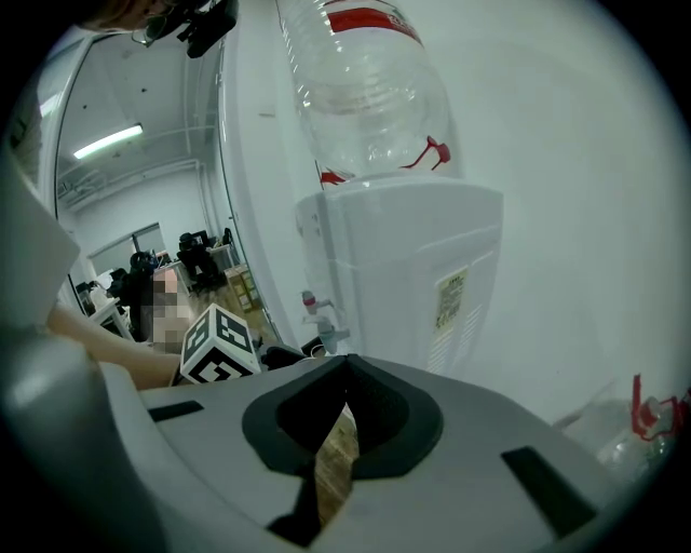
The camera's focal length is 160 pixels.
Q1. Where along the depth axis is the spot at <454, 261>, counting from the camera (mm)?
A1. 150mm or so.

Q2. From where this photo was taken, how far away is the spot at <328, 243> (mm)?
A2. About 123mm.

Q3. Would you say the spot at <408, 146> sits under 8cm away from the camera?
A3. No

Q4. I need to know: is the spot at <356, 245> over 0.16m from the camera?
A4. No

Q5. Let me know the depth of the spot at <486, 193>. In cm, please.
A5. That's 15.1cm.

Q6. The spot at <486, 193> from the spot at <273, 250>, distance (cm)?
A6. ~79.7cm

